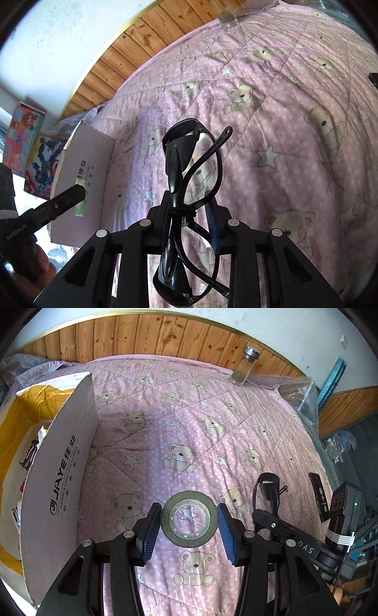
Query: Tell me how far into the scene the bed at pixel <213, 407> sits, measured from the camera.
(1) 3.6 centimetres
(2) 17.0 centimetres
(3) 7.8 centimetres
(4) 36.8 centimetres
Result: 4
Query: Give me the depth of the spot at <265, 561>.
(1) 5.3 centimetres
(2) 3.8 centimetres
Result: 1
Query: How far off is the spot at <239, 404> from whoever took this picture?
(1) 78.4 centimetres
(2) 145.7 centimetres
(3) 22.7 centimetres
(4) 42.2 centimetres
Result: 4
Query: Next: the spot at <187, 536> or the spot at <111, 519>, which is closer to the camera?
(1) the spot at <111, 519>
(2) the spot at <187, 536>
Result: 2
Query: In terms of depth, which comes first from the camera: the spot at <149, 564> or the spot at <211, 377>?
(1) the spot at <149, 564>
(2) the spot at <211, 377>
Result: 1
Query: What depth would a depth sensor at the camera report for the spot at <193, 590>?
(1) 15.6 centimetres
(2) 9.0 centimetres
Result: 1
